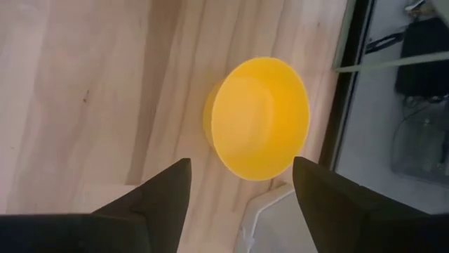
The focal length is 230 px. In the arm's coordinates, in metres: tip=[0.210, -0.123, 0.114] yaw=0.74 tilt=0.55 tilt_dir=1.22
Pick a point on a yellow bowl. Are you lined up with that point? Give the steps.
Yellow bowl: pixel (256, 107)
Spot straight below the gripper: (170, 133)
Error right in the picture ≈ 0.102 m
Error up in the picture ≈ 0.024 m
Picture right, in the arm's axes = (cos(yaw), sin(yaw)) = (cos(0.74), sin(0.74)) = (0.738, 0.674)
Picture up, in the arm's axes = (-sin(yaw), cos(yaw)) = (-0.674, 0.738)
Move = error right × picture right + error up × picture up = 0.102 × (0.738, 0.674) + 0.024 × (-0.674, 0.738) = (0.059, 0.086) m
Goal = tip + move = (0.210, -0.123) + (0.059, 0.086) = (0.269, -0.037) m
Distance to move = √(0.059² + 0.086²) = 0.104 m
Lined up (within 0.02 m)? 0.104 ≥ 0.02, so no
